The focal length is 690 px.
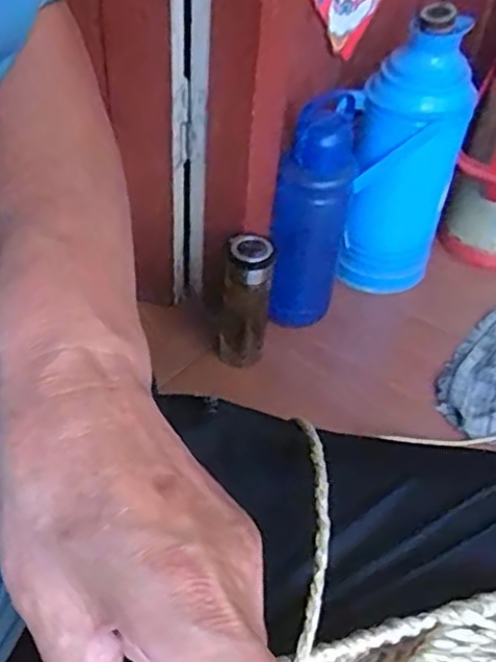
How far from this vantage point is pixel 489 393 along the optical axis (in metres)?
1.02

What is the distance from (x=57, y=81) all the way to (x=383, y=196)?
2.652ft

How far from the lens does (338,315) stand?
1.14m

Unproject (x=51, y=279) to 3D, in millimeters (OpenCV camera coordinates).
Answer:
(-69, -17, 243)

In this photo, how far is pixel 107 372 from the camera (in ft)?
0.75

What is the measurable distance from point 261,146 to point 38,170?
2.080 feet

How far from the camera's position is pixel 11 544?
0.668 feet

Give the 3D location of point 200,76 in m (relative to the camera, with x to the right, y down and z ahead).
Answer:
(-0.063, -0.297, 0.901)

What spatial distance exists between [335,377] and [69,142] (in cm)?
77.0

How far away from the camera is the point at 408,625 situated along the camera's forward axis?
27.4 centimetres

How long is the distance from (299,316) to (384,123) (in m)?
0.28

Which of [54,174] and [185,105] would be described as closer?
[54,174]

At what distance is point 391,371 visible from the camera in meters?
1.06

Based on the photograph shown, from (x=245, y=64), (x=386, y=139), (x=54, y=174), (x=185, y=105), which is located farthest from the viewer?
(x=386, y=139)

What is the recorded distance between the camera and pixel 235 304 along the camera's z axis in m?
0.99

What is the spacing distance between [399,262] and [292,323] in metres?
0.20

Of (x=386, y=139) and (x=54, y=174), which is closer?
(x=54, y=174)

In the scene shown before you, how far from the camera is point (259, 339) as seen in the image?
102.8 centimetres

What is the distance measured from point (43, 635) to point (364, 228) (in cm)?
97.3

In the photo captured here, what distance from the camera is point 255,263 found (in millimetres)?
909

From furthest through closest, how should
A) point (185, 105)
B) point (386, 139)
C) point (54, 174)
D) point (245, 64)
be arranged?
point (386, 139), point (185, 105), point (245, 64), point (54, 174)

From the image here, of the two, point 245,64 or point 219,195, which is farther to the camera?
point 219,195

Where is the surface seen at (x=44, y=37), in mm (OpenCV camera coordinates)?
(-95, -132, 338)
